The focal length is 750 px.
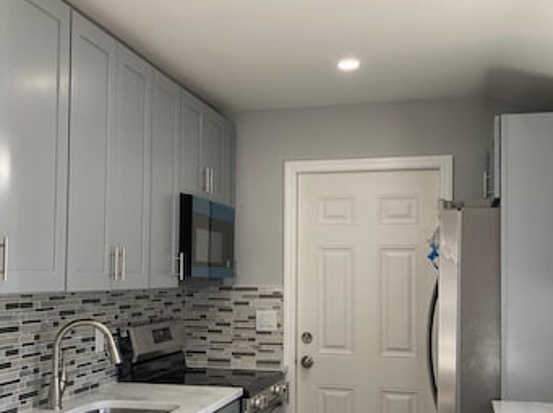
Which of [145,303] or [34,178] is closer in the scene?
[34,178]

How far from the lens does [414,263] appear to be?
4.23m

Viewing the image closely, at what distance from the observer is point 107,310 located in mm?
3466

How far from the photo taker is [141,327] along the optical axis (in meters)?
3.71

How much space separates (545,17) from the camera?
9.03 ft

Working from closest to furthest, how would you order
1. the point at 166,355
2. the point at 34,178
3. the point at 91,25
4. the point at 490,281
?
the point at 34,178, the point at 91,25, the point at 490,281, the point at 166,355

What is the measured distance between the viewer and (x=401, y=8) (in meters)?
2.78

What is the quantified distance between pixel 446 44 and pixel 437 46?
44mm

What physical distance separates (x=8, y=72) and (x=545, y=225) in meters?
2.27

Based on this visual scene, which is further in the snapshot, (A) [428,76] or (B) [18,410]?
(A) [428,76]

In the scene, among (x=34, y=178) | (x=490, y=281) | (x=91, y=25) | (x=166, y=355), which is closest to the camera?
(x=34, y=178)

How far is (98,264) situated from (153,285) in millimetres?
545

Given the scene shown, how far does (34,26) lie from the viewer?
231 centimetres

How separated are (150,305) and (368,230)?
132cm

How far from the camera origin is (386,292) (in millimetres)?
4253

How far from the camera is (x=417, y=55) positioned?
11.1 ft

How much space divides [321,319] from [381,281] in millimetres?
413

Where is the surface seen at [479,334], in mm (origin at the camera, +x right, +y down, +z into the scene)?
(879, 560, 3293)

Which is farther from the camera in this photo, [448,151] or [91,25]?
[448,151]

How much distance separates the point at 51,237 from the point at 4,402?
26.5 inches

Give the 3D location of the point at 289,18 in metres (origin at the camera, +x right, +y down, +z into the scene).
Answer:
(0.05, -0.70, 2.88)

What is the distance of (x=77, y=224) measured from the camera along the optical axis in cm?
254

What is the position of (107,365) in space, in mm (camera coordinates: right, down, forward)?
(-788, 742, 3426)
